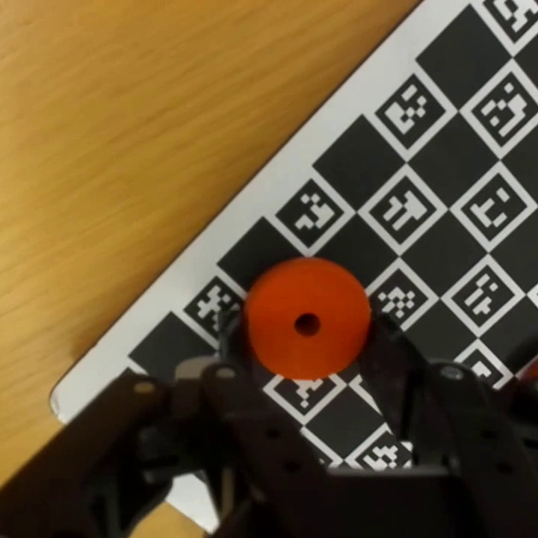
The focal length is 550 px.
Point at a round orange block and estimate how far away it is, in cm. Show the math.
Pixel: (305, 303)
Edge pixels: (243, 318), (370, 318)
Span in pixels = 370 - 243 = 127 px
True span: about 3.7 cm
Depth = focal length * true span / span in pixels = 550 * 3.7 / 127 = 16.0 cm
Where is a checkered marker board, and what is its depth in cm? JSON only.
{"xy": [475, 178], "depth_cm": 16.3}
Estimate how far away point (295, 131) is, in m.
0.167
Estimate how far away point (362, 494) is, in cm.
8.8
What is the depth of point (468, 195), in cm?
16.4
